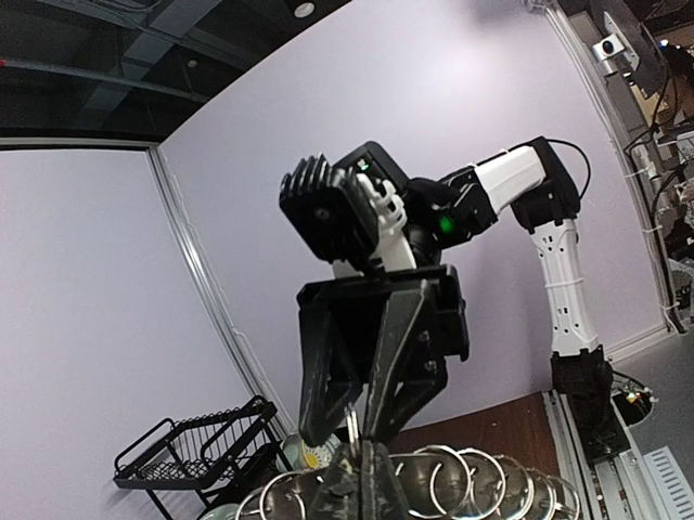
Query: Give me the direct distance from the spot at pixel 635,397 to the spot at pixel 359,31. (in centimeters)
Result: 88.3cm
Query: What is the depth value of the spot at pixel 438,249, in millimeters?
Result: 293mm
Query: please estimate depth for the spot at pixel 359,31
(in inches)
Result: 26.3in
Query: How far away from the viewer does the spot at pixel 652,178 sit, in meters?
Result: 0.525m
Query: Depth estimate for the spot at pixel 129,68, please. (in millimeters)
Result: 1957mm
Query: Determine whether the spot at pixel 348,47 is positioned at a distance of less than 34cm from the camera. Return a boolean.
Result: false
